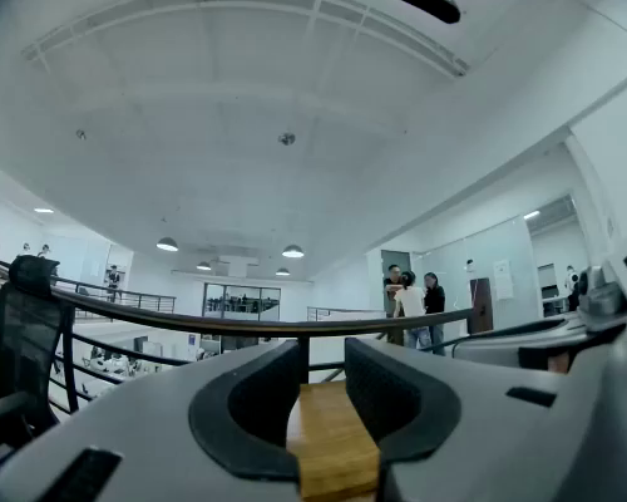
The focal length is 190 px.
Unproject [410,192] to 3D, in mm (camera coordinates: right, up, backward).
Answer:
(1336, 811, -2353)

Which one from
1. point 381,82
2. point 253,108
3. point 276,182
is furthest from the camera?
point 276,182

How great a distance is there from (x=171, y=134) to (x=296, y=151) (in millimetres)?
1904

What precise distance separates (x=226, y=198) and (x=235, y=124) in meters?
1.714

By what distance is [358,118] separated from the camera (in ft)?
7.000

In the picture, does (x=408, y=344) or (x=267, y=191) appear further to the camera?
(x=267, y=191)

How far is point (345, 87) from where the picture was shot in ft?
5.685

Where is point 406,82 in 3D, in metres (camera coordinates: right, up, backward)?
(1.041, 1.938, -1.570)

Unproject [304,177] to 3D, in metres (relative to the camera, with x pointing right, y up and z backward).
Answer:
(-0.175, 1.313, -3.243)

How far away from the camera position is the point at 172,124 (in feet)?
6.523

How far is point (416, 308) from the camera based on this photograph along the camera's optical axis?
7.133 feet

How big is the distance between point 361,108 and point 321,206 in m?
2.256

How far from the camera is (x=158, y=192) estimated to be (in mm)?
3117

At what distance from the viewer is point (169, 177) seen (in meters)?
2.860

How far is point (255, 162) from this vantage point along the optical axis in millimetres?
2853

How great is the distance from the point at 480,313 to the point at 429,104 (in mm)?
2522

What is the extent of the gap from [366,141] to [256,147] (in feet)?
5.381

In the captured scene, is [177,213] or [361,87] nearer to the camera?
[361,87]

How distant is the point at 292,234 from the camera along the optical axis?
5051mm

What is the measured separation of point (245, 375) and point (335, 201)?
402.0 centimetres

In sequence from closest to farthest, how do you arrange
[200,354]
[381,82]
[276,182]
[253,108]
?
[381,82], [253,108], [276,182], [200,354]

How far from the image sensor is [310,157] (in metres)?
2.815

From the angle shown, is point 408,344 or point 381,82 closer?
point 381,82
